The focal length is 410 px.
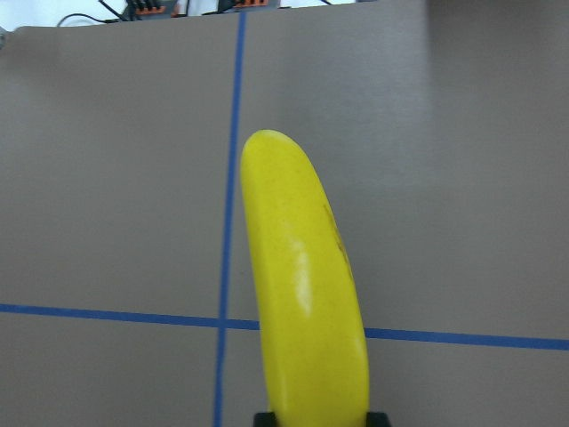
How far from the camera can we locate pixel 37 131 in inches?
22.70

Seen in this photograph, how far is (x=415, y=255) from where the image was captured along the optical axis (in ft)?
1.451

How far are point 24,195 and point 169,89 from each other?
0.247 metres

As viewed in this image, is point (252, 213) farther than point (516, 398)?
No

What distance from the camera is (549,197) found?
42.7 cm

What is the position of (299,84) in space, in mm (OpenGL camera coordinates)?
(18, 159, -510)

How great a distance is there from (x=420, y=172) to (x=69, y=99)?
0.483 m

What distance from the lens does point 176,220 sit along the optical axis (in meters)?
0.507

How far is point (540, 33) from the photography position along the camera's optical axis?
18.23 inches

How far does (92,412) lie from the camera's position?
480 millimetres

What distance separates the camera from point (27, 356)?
51.1cm

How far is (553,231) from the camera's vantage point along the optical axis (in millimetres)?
420

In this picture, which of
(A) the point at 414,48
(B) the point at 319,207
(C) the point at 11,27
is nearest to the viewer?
(B) the point at 319,207

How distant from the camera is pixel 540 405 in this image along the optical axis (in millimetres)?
392

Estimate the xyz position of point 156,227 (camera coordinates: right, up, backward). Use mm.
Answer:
(-160, -19, -511)

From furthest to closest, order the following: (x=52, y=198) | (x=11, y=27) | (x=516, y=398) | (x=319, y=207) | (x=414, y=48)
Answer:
1. (x=11, y=27)
2. (x=52, y=198)
3. (x=414, y=48)
4. (x=516, y=398)
5. (x=319, y=207)

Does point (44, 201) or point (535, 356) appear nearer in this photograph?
point (535, 356)

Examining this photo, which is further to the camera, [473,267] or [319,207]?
[473,267]

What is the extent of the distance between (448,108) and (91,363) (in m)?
0.516

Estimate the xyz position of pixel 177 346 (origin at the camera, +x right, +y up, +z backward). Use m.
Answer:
(-0.124, -0.156, -0.475)

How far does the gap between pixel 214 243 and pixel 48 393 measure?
273 millimetres

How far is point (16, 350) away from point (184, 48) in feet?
1.464

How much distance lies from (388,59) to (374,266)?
24.9cm
